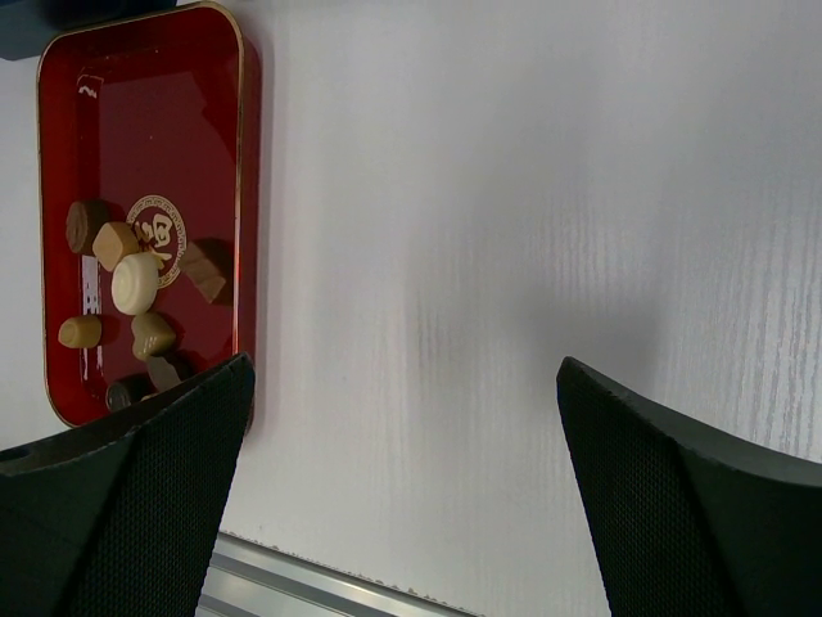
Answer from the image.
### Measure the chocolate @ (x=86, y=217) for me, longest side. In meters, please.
0.033

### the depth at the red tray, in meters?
0.289

